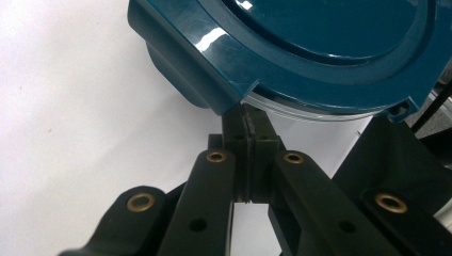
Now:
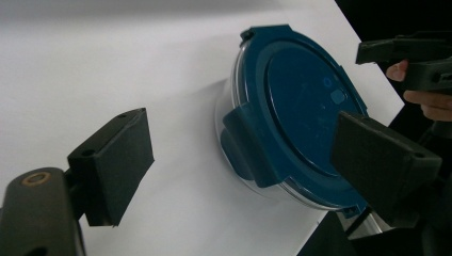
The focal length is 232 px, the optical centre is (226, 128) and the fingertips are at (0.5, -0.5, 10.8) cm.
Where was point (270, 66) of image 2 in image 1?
out of view
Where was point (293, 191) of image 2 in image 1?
[277, 105]
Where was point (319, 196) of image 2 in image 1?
[328, 103]
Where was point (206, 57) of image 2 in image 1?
out of view
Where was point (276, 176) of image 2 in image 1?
[233, 89]
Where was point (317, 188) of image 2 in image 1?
[321, 90]
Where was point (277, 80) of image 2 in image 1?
out of view
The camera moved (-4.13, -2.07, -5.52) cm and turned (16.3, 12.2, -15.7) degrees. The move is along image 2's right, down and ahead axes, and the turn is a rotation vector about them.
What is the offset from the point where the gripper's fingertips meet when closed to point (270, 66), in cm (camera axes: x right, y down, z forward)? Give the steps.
In image 1: out of view, so can't triangulate
Depth by eye ≈ 16.3 cm
Right of the camera = (x - centre x) · depth / focal length = (270 - 226) · 16.3 / 232 = 3.1 cm
Down from the camera = (y - centre y) · depth / focal length = (66 - 128) · 16.3 / 232 = -4.4 cm
Offset = (right, down, depth) - fingertips = (3.1, -4.4, 16.3) - (0.5, -0.5, 10.8) = (2.6, -3.9, 5.5) cm
Between the fingers? no
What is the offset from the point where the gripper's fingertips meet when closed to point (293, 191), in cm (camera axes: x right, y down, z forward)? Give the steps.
In image 1: (277, 105)
Lens distortion: small
With the camera's turn undone = (277, 105) rotated by (-16.3, -12.2, 15.7) degrees = (223, 179)
Disparity in x = 223 - 293 = -70 px
Pixels from centre = 223 - 226 = -3 px
Depth = (focal length · move right - pixels from centre · move ahead) / disparity = (232 · (-4.13) - (-3) · (-5.52)) / (-70) = (-958.16 - 16.56) / (-70) = -974.72 / (-70) = 13.9 cm
Right of the camera = (x - centre x) · depth / focal length = (293 - 226) · 13.9 / 232 = 4.0 cm
Down from the camera = (y - centre y) · depth / focal length = (191 - 128) · 13.9 / 232 = 3.8 cm
Offset = (right, down, depth) - fingertips = (4.0, 3.8, 13.9) - (0.5, -0.5, 10.8) = (3.5, 4.3, 3.1) cm
Between the fingers? no
